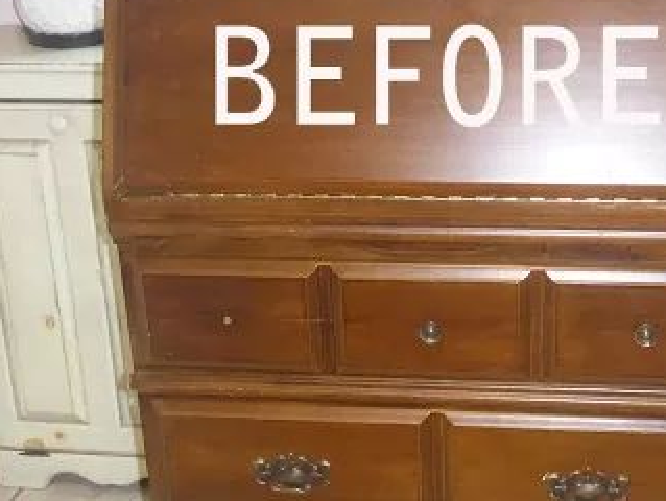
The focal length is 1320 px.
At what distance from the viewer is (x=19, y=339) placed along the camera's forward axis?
8.60 feet

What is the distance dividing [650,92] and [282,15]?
47cm

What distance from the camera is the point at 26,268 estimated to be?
256cm

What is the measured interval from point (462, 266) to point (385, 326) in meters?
0.14

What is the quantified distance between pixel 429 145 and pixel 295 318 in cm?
30

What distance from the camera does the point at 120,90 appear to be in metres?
1.73

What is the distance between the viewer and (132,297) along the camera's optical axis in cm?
180

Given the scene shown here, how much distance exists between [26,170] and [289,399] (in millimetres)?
925

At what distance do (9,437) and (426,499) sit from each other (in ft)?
3.98

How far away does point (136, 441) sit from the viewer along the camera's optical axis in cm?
264

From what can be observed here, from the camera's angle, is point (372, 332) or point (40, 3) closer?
point (372, 332)

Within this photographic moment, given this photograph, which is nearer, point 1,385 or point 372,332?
point 372,332

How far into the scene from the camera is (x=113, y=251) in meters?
2.50

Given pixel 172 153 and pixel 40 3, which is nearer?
pixel 172 153

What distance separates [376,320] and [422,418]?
15 centimetres

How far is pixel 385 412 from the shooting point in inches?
70.0

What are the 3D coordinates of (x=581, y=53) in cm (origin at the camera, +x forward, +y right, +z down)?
(162, 31, -24)

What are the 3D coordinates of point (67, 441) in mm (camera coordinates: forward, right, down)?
(2684, -534, 387)

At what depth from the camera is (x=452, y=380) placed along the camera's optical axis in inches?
68.7

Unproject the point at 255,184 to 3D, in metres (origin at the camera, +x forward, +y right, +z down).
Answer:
(1.70, -0.10, -0.08)

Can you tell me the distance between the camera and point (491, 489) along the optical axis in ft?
5.87
